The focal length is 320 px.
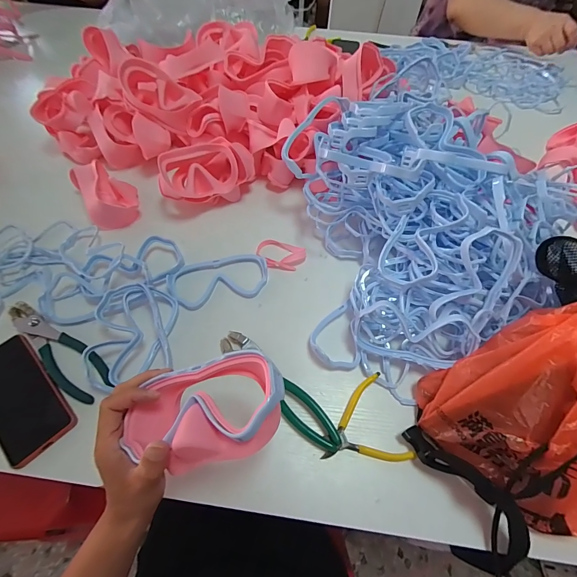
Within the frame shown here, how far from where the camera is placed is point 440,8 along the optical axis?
1.14 metres

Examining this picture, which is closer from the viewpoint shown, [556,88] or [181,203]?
[181,203]

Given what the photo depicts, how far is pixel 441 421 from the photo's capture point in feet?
1.25

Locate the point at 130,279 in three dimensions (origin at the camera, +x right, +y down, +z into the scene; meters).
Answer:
(-0.254, -0.014, 0.514)

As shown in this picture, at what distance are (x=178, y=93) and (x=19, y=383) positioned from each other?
56.1 cm

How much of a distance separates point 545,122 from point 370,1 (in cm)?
132.7

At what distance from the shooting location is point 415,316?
17.35 inches

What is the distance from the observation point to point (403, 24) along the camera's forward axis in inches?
63.39

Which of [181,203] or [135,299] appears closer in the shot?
[135,299]

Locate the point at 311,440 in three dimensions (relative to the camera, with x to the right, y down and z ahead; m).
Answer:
(0.028, 0.186, 0.392)

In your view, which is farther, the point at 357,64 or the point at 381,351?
the point at 357,64

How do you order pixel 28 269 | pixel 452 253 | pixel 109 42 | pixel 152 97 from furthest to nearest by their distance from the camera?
pixel 109 42 → pixel 152 97 → pixel 28 269 → pixel 452 253

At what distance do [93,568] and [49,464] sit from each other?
0.558 ft

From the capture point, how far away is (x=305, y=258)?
1.763 ft

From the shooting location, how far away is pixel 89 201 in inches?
19.84

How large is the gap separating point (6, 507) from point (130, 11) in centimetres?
119.1

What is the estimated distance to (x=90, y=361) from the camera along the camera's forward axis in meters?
0.42

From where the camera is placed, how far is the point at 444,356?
1.414ft

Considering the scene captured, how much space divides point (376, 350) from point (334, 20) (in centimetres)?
213.6

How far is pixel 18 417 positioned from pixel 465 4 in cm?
145.2

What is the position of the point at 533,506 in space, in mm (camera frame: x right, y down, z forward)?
(262, 233, 342)

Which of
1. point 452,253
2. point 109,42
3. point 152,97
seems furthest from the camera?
point 109,42

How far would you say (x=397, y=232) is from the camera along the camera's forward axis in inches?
17.66
